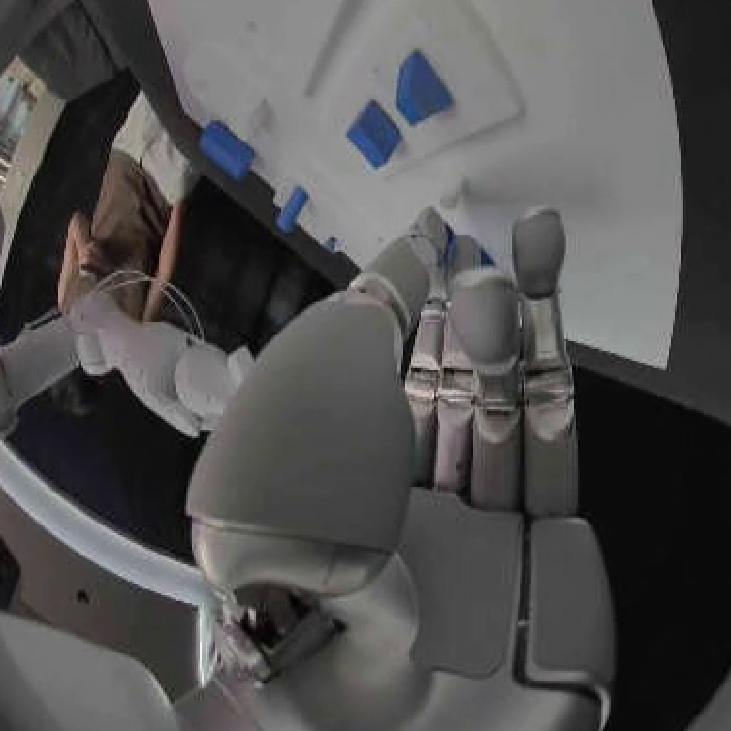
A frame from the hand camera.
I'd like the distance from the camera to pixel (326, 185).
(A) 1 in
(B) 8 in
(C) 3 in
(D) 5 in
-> (B)
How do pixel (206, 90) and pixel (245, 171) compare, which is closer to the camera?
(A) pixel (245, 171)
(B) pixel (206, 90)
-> (B)
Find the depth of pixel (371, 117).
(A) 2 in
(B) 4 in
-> (B)
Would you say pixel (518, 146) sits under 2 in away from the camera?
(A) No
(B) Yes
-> (A)
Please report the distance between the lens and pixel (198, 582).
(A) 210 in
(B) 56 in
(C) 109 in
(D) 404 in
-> (B)
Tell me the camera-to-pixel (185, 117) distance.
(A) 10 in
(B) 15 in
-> (A)
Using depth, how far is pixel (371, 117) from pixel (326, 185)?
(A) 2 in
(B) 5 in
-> (B)
